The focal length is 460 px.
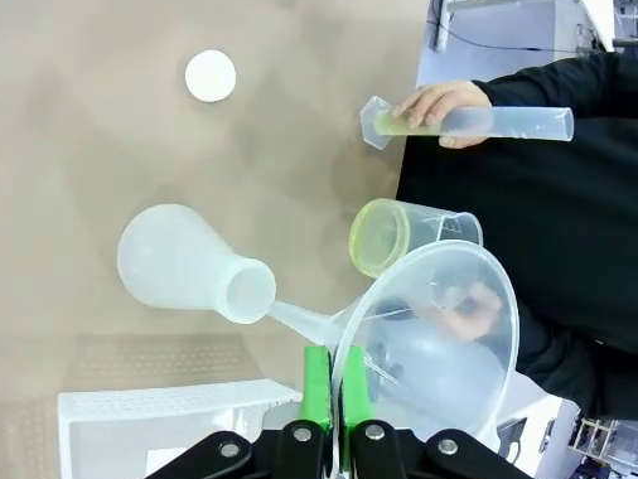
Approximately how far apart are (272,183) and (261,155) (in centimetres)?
3.6

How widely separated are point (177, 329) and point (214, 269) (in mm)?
180

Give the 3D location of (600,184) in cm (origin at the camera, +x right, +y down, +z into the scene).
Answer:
(37.0, -7.6, 51.9)

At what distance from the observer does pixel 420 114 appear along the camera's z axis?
1.745 ft

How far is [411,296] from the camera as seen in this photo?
0.181 metres

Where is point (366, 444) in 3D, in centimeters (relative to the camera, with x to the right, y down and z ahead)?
(1.1, 4.6, 9.6)

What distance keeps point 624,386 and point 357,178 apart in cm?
49.8

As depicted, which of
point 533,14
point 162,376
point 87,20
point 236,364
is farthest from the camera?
point 533,14

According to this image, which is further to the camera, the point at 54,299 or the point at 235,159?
the point at 235,159

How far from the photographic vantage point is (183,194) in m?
0.452

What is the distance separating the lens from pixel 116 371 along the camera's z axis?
1.394 ft

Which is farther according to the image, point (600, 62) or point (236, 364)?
point (600, 62)

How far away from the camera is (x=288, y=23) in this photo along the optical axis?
50.1 centimetres

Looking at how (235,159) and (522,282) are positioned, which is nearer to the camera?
(235,159)

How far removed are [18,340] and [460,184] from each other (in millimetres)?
597

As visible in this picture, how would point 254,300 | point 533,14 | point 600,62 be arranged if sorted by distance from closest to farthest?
1. point 254,300
2. point 600,62
3. point 533,14

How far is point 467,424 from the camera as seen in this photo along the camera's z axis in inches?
6.76

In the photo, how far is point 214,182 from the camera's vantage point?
1.554 feet

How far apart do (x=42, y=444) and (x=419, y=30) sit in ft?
2.450

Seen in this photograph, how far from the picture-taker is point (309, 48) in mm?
527

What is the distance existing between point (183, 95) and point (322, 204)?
226 millimetres

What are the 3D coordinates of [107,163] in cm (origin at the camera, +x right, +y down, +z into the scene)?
(-19.8, -7.3, 39.4)

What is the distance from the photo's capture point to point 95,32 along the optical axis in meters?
0.362
